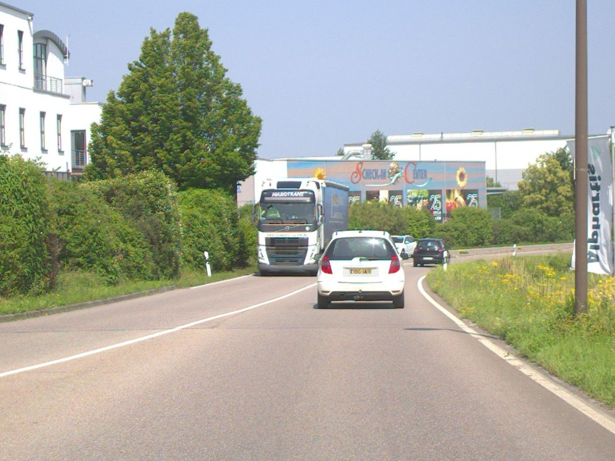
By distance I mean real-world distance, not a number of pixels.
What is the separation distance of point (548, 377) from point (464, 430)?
14.9 feet

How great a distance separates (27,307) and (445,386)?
55.3 ft

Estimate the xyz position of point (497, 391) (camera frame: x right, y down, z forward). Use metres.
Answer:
(1.75, 1.48, 14.89)

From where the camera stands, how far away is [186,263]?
5090cm

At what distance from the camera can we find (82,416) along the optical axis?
505 inches

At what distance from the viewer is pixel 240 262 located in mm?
66410

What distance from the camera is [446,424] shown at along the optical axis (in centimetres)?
1231

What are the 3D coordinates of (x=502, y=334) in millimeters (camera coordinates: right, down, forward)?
(2804, 1489, 23160)

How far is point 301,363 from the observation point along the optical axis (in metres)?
18.6

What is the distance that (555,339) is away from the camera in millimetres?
18457

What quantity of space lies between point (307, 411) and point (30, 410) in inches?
90.4

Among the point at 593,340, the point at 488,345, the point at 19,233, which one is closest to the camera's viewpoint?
the point at 593,340

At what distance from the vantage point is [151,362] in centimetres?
1865

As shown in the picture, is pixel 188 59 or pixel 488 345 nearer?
pixel 488 345

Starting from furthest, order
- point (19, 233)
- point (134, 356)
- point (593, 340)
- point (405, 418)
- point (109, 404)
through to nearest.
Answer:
1. point (19, 233)
2. point (134, 356)
3. point (593, 340)
4. point (109, 404)
5. point (405, 418)

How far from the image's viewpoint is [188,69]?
229ft

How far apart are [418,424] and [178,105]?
181ft

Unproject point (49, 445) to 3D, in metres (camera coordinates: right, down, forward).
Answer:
(-1.74, 1.44, 10.84)

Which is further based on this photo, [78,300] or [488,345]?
[78,300]

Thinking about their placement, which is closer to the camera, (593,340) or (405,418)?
(405,418)

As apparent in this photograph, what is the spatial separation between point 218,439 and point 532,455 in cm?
219

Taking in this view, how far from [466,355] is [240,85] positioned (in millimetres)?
49845

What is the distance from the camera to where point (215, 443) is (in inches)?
439
